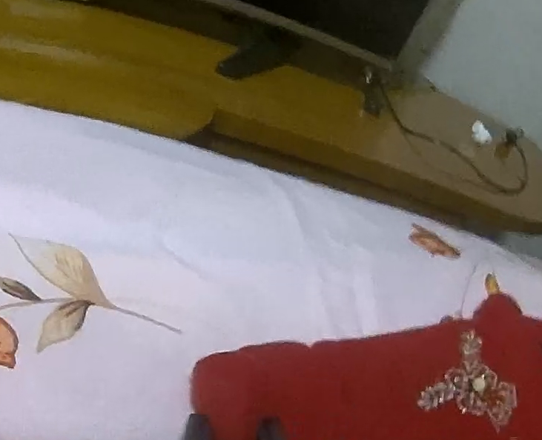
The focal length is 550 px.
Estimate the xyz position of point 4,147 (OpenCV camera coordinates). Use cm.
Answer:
(-10.3, -3.1, 19.6)

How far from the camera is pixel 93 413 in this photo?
0.130 metres

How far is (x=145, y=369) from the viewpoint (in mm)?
148

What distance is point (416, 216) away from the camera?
326mm

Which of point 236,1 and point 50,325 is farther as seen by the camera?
point 236,1

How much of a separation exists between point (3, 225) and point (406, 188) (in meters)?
0.532

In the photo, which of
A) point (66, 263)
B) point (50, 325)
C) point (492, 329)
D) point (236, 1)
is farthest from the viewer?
point (236, 1)

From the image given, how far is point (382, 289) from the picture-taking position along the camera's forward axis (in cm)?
23.5

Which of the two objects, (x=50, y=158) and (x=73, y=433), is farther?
(x=50, y=158)

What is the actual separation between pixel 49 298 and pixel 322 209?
0.153 meters

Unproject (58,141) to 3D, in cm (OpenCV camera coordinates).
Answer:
(-8.8, -3.4, 21.6)

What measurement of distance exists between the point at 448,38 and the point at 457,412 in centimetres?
91.7

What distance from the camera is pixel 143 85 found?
530mm

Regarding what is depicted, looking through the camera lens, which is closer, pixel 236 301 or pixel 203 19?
pixel 236 301

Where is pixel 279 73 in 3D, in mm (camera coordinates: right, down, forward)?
(12, -186, 679)

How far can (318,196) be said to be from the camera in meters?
0.281

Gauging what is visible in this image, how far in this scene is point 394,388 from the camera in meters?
0.183

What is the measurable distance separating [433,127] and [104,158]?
658 mm

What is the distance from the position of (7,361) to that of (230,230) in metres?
0.110

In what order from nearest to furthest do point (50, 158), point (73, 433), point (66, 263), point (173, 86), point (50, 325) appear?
1. point (73, 433)
2. point (50, 325)
3. point (66, 263)
4. point (50, 158)
5. point (173, 86)

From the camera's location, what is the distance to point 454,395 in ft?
0.643

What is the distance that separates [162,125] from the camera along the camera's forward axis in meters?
0.487

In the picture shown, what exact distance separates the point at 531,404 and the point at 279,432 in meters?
0.150
